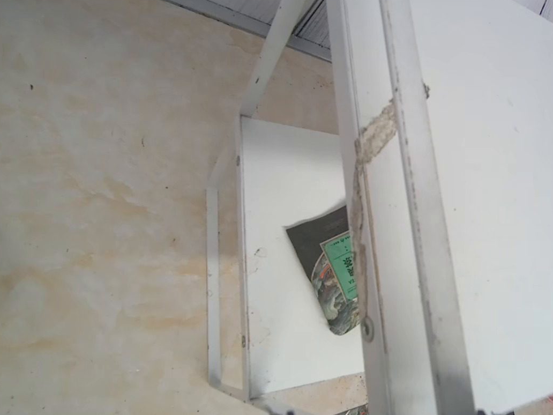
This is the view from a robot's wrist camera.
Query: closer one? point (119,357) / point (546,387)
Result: Point (546,387)
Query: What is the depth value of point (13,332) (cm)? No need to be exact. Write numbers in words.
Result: Thirty-seven centimetres
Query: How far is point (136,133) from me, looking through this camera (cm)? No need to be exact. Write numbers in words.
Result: Forty-five centimetres
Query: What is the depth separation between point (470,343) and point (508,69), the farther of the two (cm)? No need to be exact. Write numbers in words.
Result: Five centimetres
